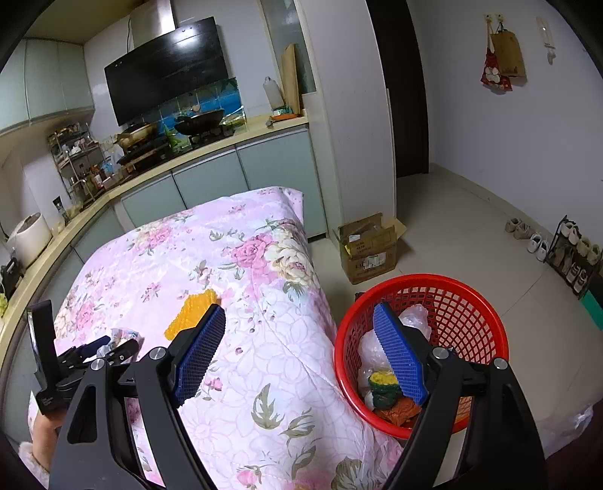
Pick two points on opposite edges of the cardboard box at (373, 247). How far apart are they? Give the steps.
True size ≈ 29.5 cm
Opposite edges: (364, 218), (382, 273)
Apparent size = √((382 − 364)² + (273 − 218)²) = 58 px
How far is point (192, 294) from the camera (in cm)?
29.4
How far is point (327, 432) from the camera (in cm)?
14.5
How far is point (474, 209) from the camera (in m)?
1.401
